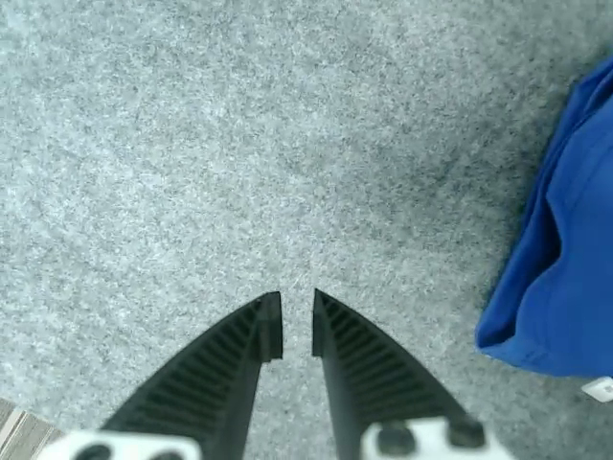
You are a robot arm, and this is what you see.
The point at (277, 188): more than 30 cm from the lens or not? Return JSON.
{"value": false}
